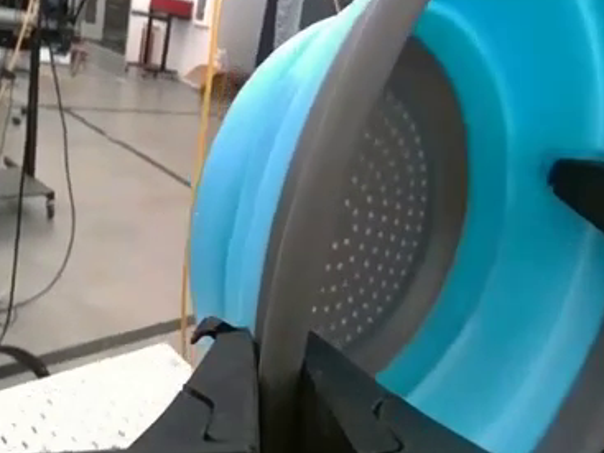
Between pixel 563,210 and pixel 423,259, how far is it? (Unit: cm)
It comes to 5.7 centimetres.
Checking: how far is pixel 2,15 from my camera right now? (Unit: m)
The camera is 2.298 metres from pixel 2,15.
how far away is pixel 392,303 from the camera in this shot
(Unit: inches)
Roughly 7.9 inches.
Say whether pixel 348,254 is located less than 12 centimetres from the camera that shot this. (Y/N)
N
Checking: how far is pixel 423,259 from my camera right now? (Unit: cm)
Close to 20.9 centimetres.
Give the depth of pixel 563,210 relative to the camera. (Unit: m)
The camera is 0.218 metres from pixel 563,210.
